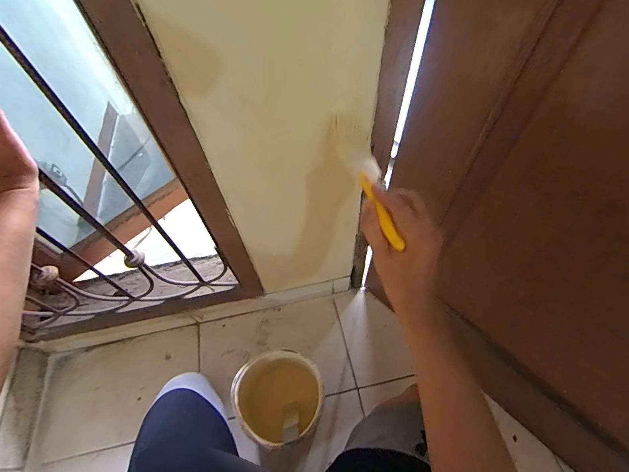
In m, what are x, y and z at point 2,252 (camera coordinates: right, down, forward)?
(-0.336, 0.018, 0.343)

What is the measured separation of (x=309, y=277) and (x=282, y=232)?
0.242m

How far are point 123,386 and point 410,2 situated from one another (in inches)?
39.43

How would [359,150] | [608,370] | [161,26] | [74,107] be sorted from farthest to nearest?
[74,107] → [608,370] → [359,150] → [161,26]

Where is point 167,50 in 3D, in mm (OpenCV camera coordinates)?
(-145, -183, 314)

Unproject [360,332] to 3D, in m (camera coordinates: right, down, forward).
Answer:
(0.127, 0.266, 0.878)

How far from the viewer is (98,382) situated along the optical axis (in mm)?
838

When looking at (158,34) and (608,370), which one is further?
(608,370)

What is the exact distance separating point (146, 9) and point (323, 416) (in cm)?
83.0

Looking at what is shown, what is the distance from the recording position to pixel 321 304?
933 mm

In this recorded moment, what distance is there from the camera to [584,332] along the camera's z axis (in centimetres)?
65.5

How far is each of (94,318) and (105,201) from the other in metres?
0.622

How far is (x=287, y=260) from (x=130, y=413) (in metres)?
0.566

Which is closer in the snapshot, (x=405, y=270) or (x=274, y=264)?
(x=405, y=270)

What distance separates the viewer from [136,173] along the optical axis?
1.359 metres

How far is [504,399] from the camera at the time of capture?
29.91 inches

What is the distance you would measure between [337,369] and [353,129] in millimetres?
632

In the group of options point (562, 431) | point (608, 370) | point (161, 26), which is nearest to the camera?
point (161, 26)

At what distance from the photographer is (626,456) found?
54.3 cm

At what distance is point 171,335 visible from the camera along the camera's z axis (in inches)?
35.28

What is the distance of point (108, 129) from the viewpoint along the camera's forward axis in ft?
4.422

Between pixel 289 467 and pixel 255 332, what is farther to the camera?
pixel 255 332

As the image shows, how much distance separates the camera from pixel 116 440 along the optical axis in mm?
770
